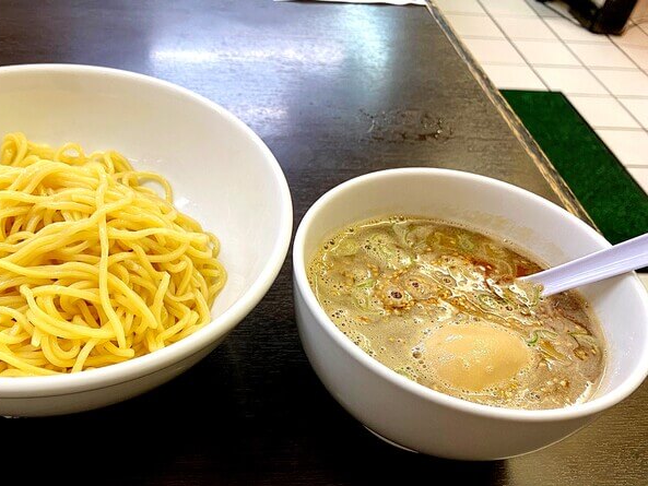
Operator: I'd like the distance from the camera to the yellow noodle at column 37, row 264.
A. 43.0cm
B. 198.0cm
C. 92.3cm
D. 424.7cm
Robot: A. 43.0cm
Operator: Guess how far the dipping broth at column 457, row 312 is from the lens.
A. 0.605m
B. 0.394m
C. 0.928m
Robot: B. 0.394m
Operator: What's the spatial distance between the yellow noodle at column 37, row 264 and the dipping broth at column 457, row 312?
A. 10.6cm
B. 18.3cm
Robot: B. 18.3cm
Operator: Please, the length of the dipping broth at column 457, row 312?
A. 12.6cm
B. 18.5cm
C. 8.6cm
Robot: A. 12.6cm
